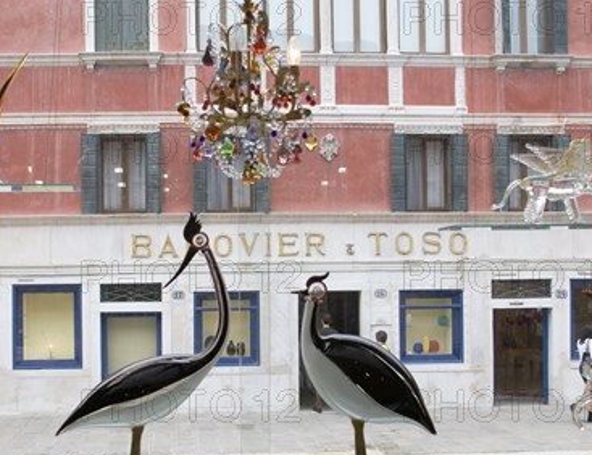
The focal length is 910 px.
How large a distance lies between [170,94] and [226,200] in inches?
13.2

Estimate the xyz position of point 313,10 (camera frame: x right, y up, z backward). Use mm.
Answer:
(48, 605, -2546)

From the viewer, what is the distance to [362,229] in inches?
100

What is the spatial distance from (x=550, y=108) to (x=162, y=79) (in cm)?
109

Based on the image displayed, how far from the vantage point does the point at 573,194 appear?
2491mm

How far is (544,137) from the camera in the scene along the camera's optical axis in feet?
8.53

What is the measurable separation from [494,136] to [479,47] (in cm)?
25

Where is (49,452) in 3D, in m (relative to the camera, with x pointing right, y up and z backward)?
(-0.65, -0.59, -2.34)

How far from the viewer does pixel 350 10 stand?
8.44 ft

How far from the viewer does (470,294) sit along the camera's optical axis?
101 inches

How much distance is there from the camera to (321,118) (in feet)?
8.22

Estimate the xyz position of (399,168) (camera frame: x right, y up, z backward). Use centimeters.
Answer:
(29, 17, -258)

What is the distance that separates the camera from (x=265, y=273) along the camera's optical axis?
2443mm

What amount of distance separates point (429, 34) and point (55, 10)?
104 cm

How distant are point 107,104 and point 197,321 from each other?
64cm

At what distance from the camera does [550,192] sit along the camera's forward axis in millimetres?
2489

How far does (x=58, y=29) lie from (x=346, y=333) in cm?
114

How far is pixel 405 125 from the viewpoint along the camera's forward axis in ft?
8.49
